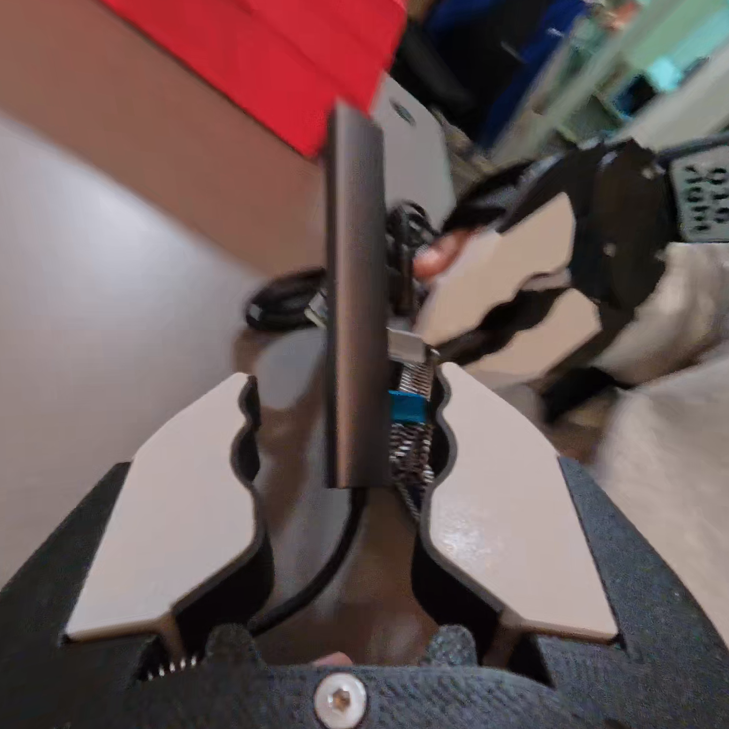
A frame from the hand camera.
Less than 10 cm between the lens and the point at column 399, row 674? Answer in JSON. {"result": true}
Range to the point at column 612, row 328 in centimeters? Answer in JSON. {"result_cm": 21.9}
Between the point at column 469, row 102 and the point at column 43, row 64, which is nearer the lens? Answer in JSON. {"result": "point at column 43, row 64"}
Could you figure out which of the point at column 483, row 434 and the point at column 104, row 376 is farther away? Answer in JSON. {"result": "point at column 104, row 376"}
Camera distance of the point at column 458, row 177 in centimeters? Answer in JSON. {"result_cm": 293.1}
